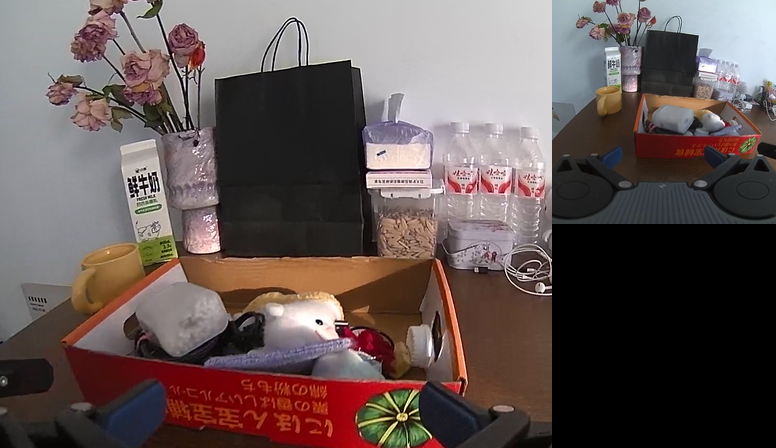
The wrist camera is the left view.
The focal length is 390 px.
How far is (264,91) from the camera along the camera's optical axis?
2.095ft

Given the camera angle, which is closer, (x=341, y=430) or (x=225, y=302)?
(x=341, y=430)

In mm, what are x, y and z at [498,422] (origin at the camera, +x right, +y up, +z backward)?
(51, -44, -70)

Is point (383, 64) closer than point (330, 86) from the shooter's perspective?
No

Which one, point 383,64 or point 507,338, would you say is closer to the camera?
point 507,338

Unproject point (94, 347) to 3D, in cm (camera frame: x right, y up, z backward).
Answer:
(-17.6, -11.2, -33.2)

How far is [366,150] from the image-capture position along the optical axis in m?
0.567

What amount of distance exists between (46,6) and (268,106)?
0.856 m

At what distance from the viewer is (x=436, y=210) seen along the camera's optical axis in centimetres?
57.9

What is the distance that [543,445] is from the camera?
0.063 m

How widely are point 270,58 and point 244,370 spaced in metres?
0.620

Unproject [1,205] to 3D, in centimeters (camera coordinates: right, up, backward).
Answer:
(-98.6, 11.3, -115.5)

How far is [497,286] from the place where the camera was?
1.571ft

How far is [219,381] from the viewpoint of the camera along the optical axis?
0.250 meters

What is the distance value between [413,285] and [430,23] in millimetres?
480

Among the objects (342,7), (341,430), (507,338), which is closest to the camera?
(341,430)

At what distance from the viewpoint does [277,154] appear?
650 mm

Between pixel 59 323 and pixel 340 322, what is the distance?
16.91 inches

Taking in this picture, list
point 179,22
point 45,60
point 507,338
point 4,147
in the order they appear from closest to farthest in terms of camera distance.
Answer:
point 507,338, point 179,22, point 45,60, point 4,147

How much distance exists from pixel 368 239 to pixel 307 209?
0.373 feet

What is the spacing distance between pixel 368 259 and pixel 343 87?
291mm

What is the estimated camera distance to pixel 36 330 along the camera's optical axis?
0.493 meters

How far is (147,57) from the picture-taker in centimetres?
58.2
